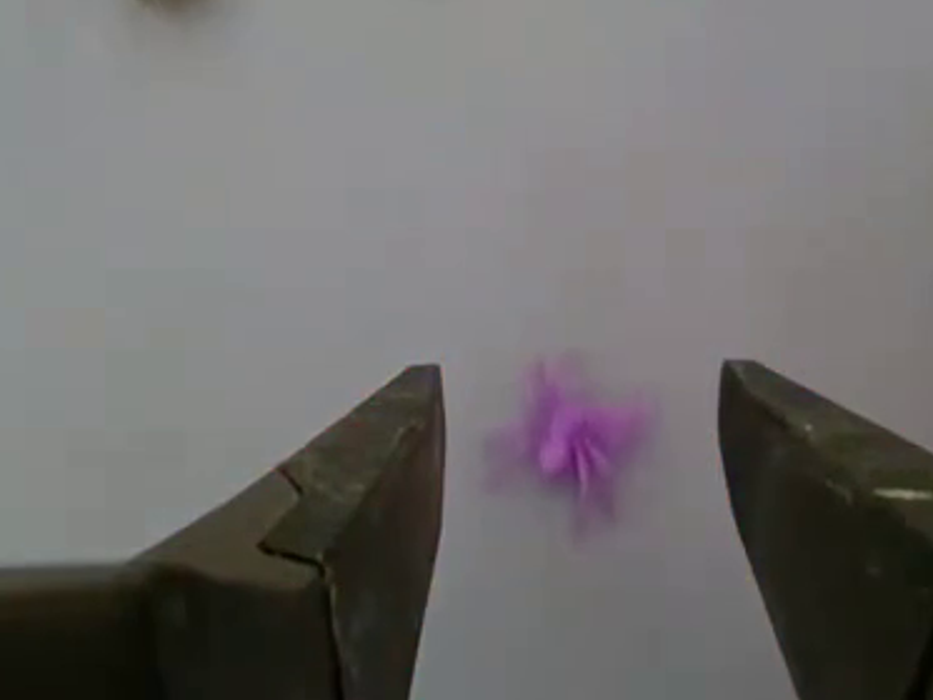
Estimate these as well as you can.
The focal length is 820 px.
- Up or down from the gripper's aim in the wrist cam: how far to the small purple spidery trinket at pixel column 571, row 436?
- 3.0 centimetres down
- Tell me the along-axis distance from the gripper's tips to the small purple spidery trinket at pixel column 571, row 436.
- About 4.4 centimetres
